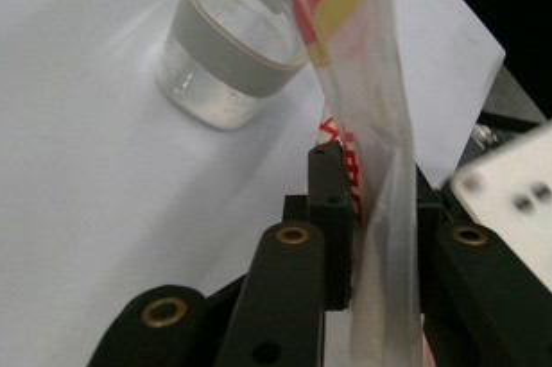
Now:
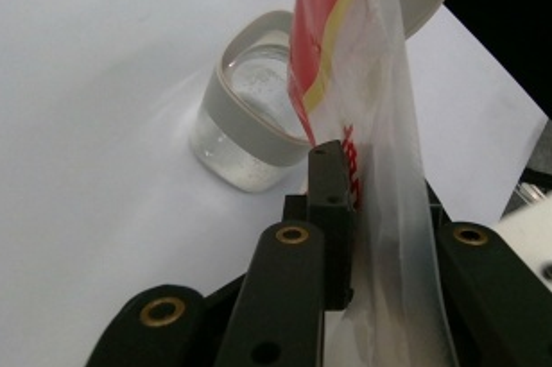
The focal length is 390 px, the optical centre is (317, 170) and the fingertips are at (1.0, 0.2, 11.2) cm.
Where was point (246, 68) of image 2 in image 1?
out of view
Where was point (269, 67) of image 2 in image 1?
out of view
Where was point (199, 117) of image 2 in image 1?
[167, 49]
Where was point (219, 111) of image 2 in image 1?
[193, 39]
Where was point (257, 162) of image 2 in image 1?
[233, 93]
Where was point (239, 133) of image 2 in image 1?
[215, 62]
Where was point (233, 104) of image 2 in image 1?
[209, 28]
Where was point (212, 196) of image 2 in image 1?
[183, 136]
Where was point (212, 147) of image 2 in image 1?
[181, 83]
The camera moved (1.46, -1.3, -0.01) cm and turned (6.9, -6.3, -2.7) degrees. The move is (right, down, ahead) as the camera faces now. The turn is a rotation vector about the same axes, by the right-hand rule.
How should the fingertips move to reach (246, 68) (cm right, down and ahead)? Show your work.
Same point in image 1: out of view, so can't triangulate
Estimated depth ≈ 25.5 cm
Right of the camera = (x − centre x) × depth ÷ focal length = (246 − 317) × 25.5 ÷ 390 = -4.6 cm
Down from the camera = (y − centre y) × depth ÷ focal length = (68 − 170) × 25.5 ÷ 390 = -6.7 cm
Offset = (right, down, depth) − fingertips = (-4.6, -6.7, 25.5) − (1.0, 0.2, 11.2) = (-5.6, -6.9, 14.3) cm
Between the fingers? no
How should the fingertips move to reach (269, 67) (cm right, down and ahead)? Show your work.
Same point in image 1: out of view, so can't triangulate
Estimated depth ≈ 27.2 cm
Right of the camera = (x − centre x) × depth ÷ focal length = (269 − 317) × 27.2 ÷ 390 = -3.3 cm
Down from the camera = (y − centre y) × depth ÷ focal length = (67 − 170) × 27.2 ÷ 390 = -7.2 cm
Offset = (right, down, depth) − fingertips = (-3.3, -7.2, 27.2) − (1.0, 0.2, 11.2) = (-4.3, -7.4, 16.0) cm
Between the fingers? no
